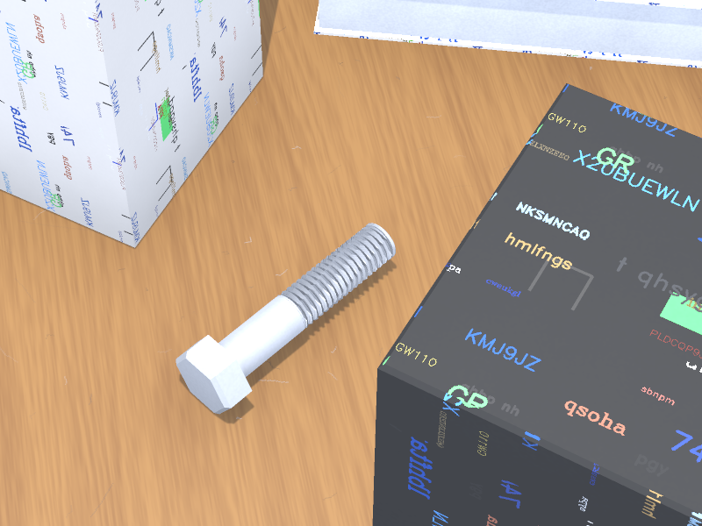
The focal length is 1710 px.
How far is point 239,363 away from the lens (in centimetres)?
45.0

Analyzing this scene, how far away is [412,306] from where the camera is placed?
47.8 cm

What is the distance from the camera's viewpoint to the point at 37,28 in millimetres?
430

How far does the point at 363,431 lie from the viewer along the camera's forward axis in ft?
1.488

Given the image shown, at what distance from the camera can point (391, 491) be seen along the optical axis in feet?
0.931

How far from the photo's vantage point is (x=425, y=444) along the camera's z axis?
0.266m

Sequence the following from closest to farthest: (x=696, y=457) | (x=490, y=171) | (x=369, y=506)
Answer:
(x=696, y=457) < (x=369, y=506) < (x=490, y=171)

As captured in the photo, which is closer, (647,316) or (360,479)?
(647,316)

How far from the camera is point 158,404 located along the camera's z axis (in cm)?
45.8

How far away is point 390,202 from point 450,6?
0.069m

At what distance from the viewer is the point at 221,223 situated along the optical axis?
1.623ft

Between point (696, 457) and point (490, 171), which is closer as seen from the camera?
point (696, 457)

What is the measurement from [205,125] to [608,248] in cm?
25.0

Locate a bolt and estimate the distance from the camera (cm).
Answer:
(280,321), 45.7 cm

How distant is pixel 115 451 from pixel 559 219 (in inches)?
8.22

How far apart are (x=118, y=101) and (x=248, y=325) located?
0.068m

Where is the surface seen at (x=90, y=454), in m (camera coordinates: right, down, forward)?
(-0.068, 0.050, 0.449)

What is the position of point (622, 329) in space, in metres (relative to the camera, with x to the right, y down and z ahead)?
(0.041, 0.010, 0.260)
